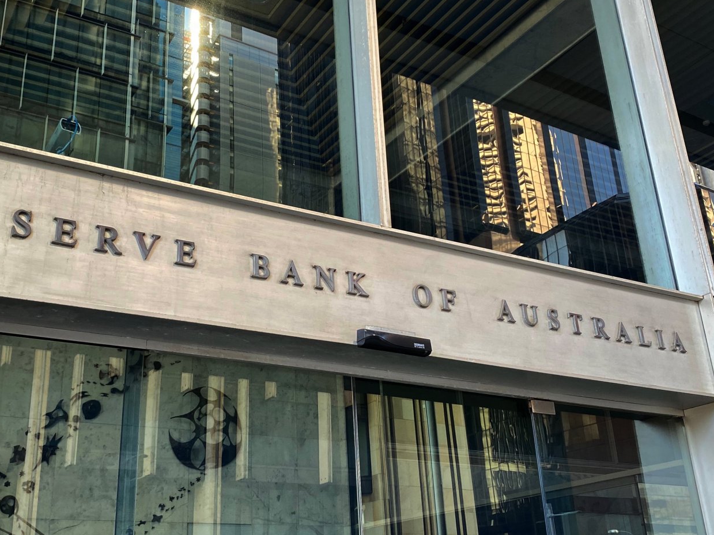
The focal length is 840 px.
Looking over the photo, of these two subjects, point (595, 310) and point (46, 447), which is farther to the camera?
point (595, 310)

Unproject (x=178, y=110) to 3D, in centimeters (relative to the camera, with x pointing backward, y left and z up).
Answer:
(-599, 130, 114)

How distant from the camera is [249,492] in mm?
5267

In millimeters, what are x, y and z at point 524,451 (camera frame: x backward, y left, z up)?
(-6543, -1272, -1407)

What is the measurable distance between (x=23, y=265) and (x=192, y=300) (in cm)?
103

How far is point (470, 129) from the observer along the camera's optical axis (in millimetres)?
7677

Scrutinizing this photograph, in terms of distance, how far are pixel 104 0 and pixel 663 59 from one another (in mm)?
5526

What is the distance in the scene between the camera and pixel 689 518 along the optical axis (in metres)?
7.14

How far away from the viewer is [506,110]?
8182mm

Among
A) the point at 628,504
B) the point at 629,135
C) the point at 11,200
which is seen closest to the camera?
the point at 11,200

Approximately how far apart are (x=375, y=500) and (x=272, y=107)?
3.05 metres

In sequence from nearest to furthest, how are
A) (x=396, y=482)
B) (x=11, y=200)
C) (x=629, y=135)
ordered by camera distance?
(x=11, y=200)
(x=396, y=482)
(x=629, y=135)

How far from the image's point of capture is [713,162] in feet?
29.8

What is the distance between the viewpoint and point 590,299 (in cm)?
700

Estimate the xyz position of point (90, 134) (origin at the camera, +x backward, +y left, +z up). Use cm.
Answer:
(-543, 177, 88)

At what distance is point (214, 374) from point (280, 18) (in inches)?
127

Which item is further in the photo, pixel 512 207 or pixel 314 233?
pixel 512 207

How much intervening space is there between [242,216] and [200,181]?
0.41m

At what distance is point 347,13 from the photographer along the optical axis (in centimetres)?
721

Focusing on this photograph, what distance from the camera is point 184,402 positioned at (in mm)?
5230

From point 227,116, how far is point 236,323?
1840 millimetres

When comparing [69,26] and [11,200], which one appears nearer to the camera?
[11,200]

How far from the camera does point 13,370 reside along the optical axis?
186 inches
